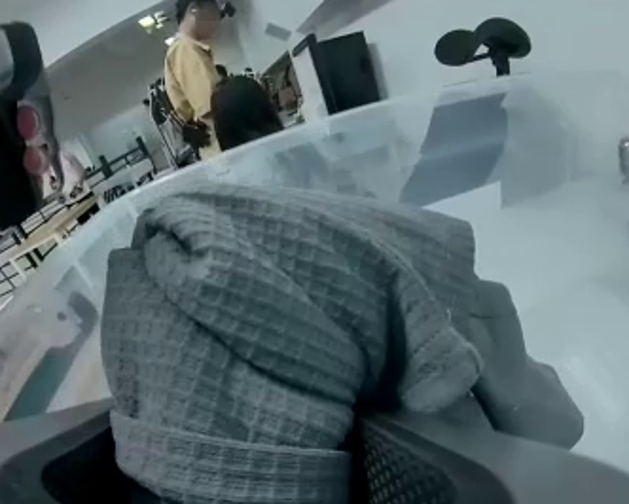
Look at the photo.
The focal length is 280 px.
[request] Distance, the point at [319, 249] to the point at [199, 171] in m?
[reply] around 0.216 meters
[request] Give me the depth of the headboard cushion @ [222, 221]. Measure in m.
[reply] I can't see the headboard cushion here.
